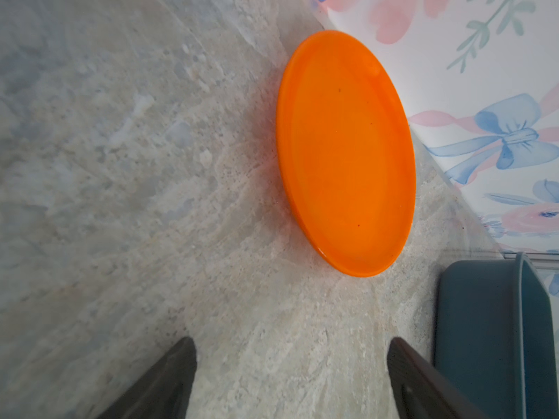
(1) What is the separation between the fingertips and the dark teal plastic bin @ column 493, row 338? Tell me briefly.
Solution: 0.210 metres from the fingertips.
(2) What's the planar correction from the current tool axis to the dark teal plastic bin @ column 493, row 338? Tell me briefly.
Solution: You'd move 0.173 metres right and 0.094 metres down.
